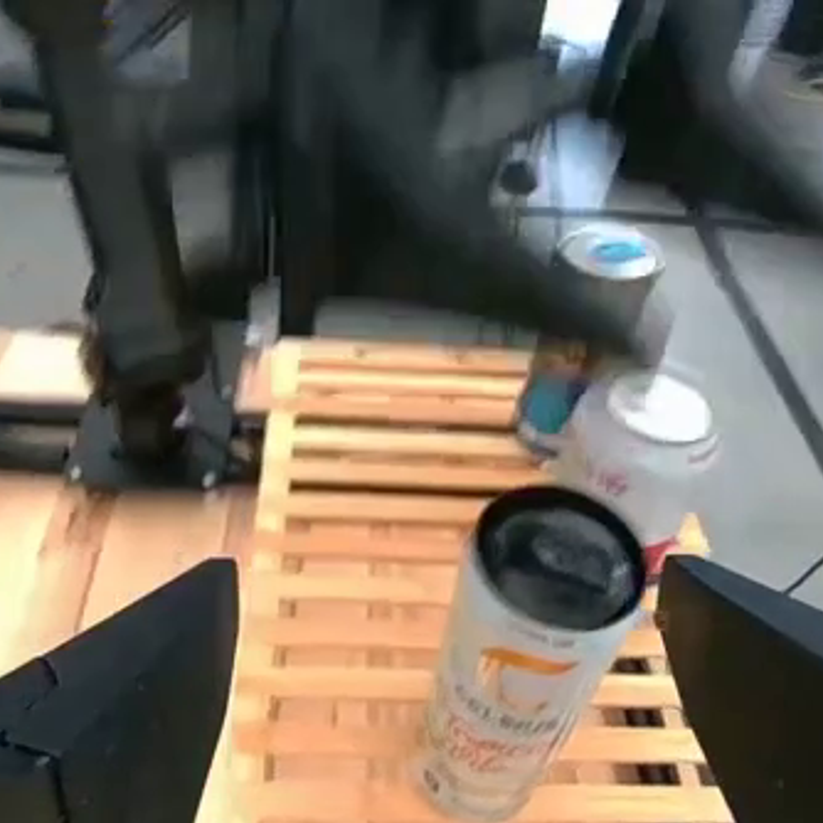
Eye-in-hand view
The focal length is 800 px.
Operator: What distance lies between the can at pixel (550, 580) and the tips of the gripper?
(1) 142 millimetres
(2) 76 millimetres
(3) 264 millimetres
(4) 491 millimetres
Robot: (1) 142 millimetres
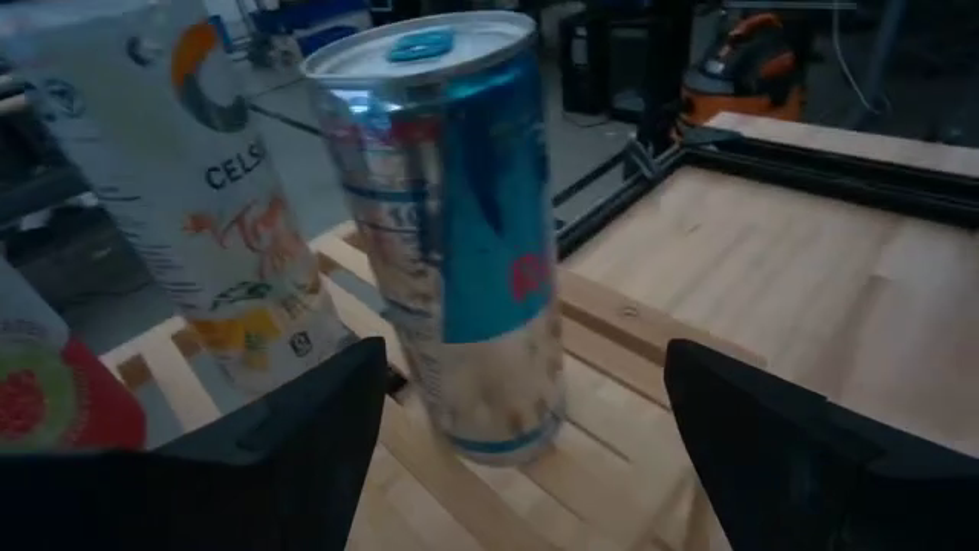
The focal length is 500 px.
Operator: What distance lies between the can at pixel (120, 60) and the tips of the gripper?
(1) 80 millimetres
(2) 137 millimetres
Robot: (2) 137 millimetres
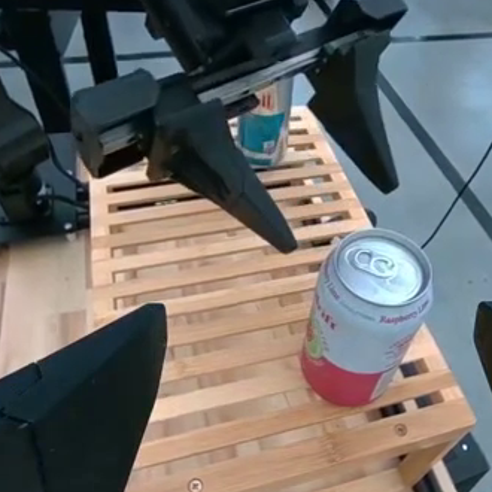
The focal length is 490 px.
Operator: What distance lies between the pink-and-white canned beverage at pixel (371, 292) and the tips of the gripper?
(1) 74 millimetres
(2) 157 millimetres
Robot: (2) 157 millimetres
